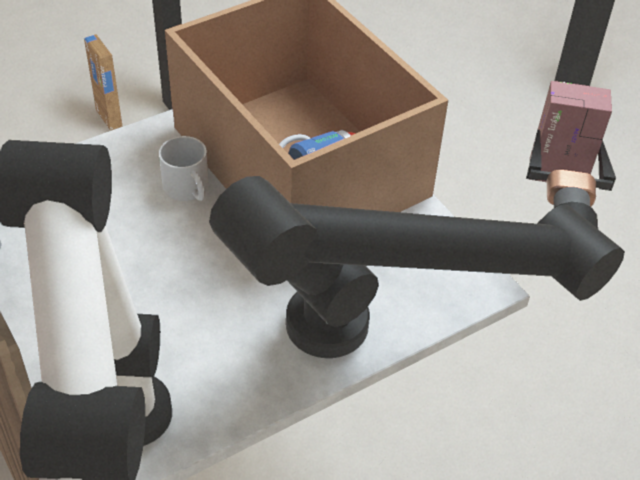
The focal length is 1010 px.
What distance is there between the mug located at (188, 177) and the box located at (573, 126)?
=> Around 65 centimetres.
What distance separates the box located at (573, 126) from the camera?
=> It's 164 centimetres away.
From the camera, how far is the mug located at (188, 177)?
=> Maybe 171 centimetres.
